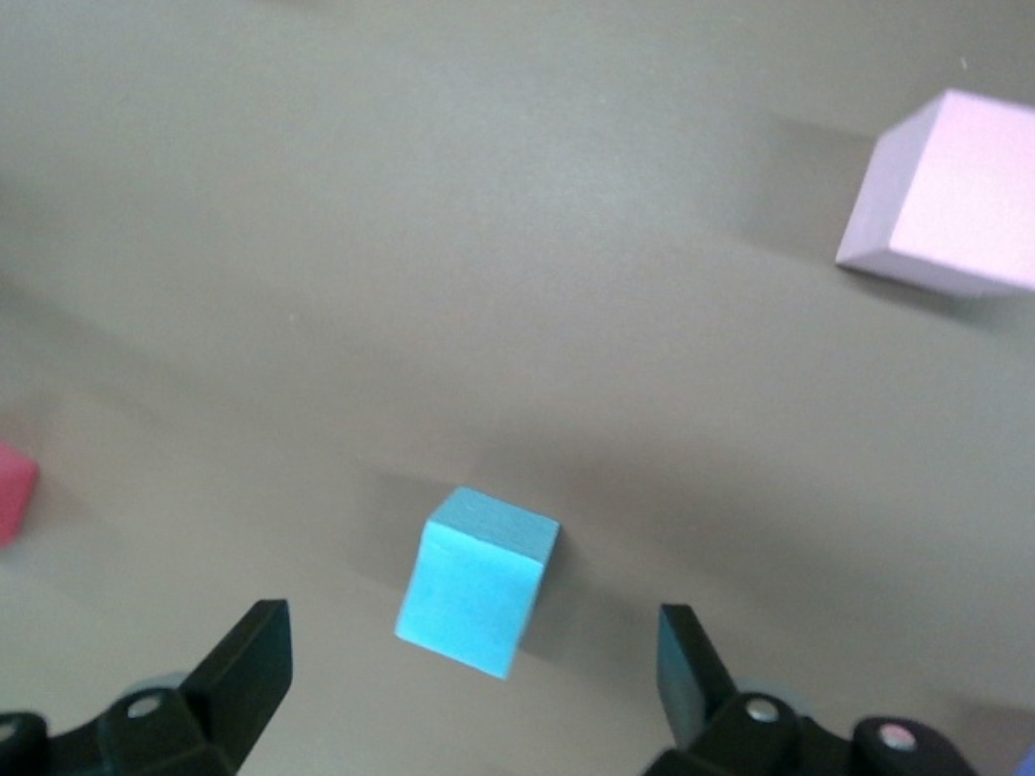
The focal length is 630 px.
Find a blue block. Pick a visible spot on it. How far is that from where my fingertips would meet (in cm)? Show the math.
Where the fingertips would meet: at (480, 618), depth ≈ 16.4 cm
Blue block: at (482, 556), depth ≈ 29.2 cm
Forward = object depth − fingertip depth = 29.2 − 16.4 = 12.8 cm
Right of the fingertips ≈ -0.7 cm
Down from the fingertips ≈ 1.8 cm
Total distance = √(forward² + right² + down²) = √(12.8² + (-0.7)² + 1.8²) = 12.9 cm
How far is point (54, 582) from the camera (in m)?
0.41
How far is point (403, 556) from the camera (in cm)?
36.1
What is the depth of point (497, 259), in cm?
33.2
